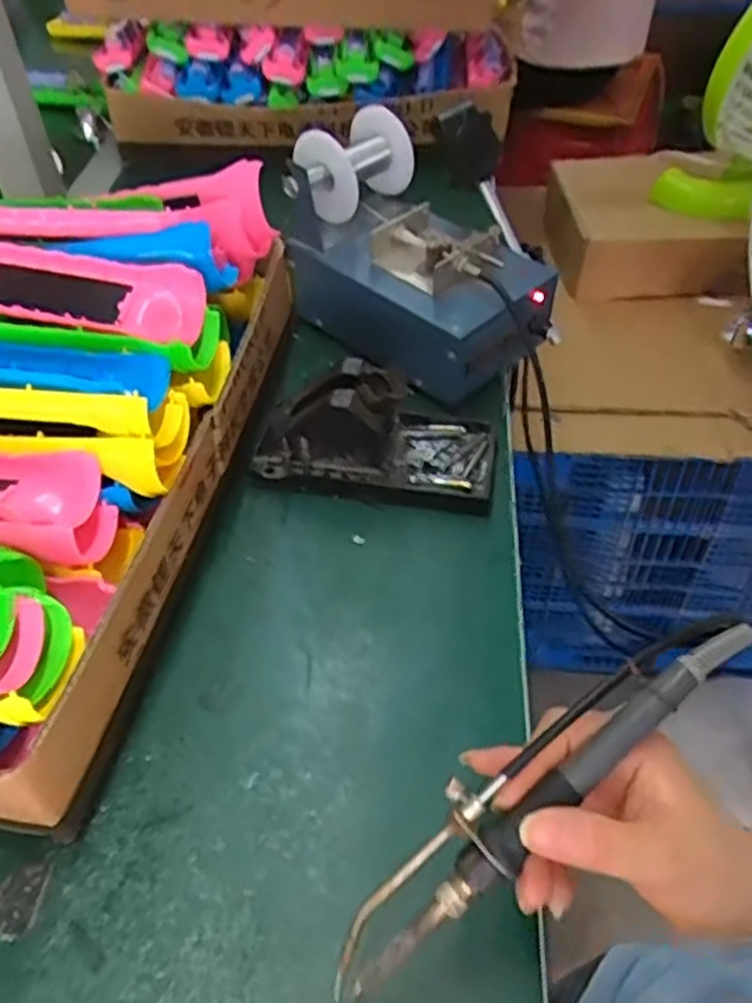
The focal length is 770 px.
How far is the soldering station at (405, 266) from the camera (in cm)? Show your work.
Endpoints: (286, 186), (546, 337)
True size ≈ 22.4 cm
Apparent size = √((546 - 286)² + (337 - 186)²) = 301 px
Depth = focal length × true size / apparent size = 770 × 22.4 / 301 = 57.3 cm
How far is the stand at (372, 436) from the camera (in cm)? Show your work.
Endpoints: (268, 421), (495, 458)
True size ≈ 15.2 cm
Apparent size = √((495 - 268)² + (458 - 421)²) = 230 px
Depth = focal length × true size / apparent size = 770 × 15.2 / 230 = 50.9 cm
